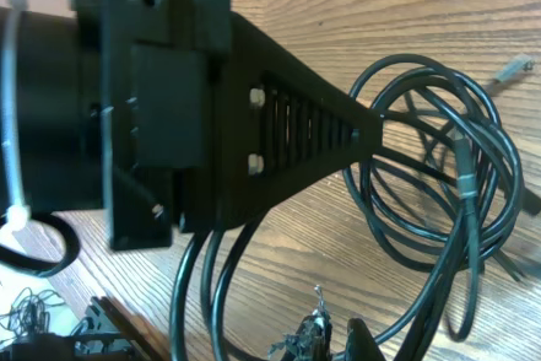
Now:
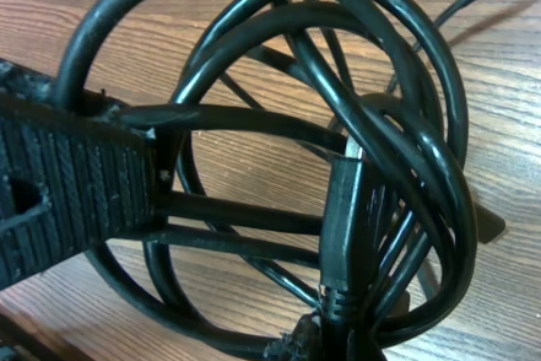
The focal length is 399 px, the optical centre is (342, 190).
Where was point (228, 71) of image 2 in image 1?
hidden
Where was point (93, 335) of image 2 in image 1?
[197, 344]
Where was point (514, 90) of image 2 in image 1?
out of view
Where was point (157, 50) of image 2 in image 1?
hidden
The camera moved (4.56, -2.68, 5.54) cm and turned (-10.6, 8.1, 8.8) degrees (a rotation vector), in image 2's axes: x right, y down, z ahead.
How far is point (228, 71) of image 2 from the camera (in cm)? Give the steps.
Match in image 1: hidden, so can't triangulate
Estimated depth ≈ 33.1 cm
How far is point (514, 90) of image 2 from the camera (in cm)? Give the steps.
Match in image 1: out of view, so can't triangulate
Estimated depth ≈ 24.1 cm
